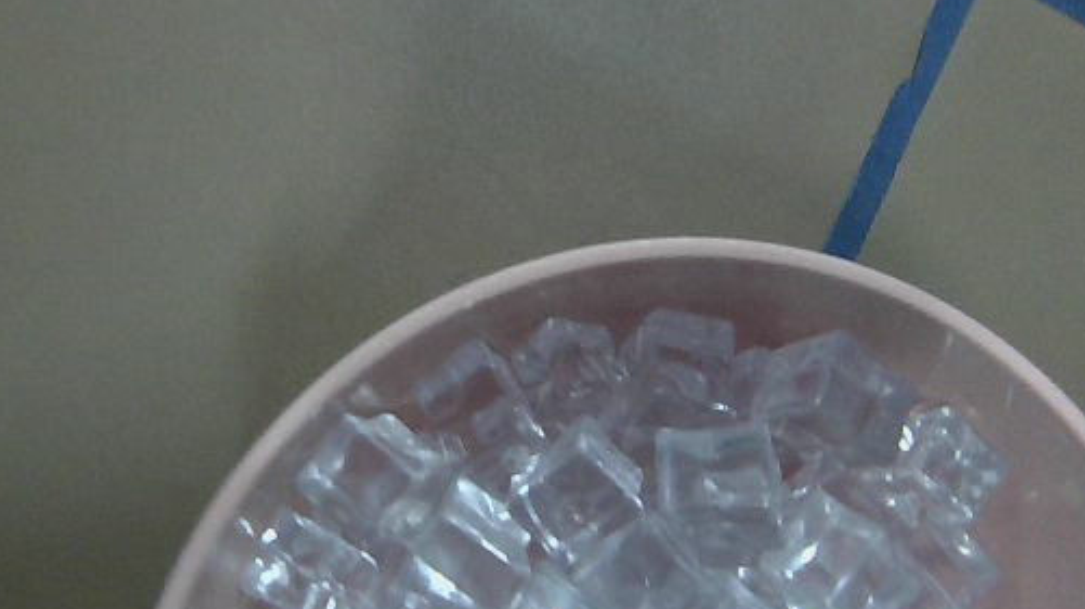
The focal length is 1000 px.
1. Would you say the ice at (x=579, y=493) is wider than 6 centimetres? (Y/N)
N
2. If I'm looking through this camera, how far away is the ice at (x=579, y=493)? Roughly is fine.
~22 centimetres
